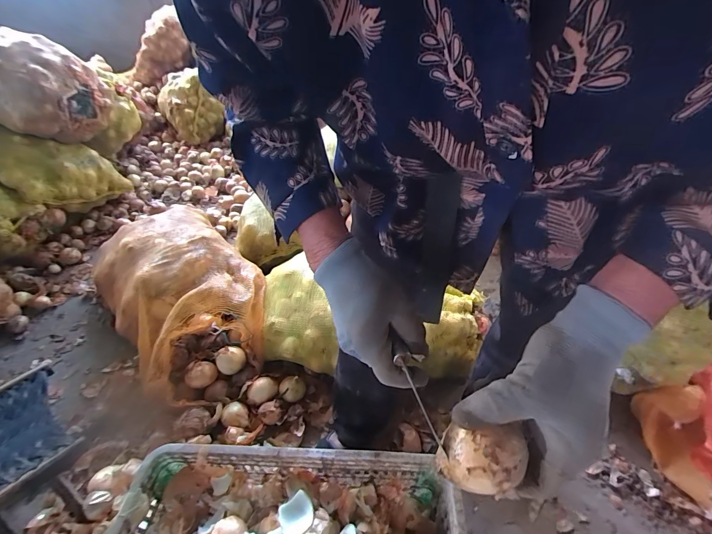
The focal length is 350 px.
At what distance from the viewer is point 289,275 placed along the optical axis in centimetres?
105.2

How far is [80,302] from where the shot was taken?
3.889ft

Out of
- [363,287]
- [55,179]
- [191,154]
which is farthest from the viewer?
[191,154]

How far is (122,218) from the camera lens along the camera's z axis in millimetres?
1529

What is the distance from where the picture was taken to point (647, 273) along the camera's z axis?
245mm

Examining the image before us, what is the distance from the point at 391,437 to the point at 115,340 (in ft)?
2.92

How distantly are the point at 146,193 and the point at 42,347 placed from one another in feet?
2.95

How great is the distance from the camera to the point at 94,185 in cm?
138.8

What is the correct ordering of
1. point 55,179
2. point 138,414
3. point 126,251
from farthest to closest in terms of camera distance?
point 55,179
point 126,251
point 138,414

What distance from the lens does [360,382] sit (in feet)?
2.26

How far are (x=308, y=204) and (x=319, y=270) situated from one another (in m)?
0.06

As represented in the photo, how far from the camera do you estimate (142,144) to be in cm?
210.4

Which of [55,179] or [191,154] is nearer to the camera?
[55,179]

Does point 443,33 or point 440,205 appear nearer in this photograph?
point 443,33

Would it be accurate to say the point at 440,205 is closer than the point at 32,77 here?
Yes

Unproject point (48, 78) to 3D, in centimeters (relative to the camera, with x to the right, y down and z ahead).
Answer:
(-117.2, -71.9, 133.9)

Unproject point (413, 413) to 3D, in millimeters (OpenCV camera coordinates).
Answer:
(152, 388, 934)

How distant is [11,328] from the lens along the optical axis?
103.9 centimetres

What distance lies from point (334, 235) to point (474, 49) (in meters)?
0.20

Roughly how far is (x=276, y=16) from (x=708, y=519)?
1.17 meters

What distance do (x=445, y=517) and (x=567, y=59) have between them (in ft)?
2.20

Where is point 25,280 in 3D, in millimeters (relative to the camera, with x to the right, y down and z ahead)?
(-1096, 45, 1167)

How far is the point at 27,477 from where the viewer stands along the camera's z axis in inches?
22.00
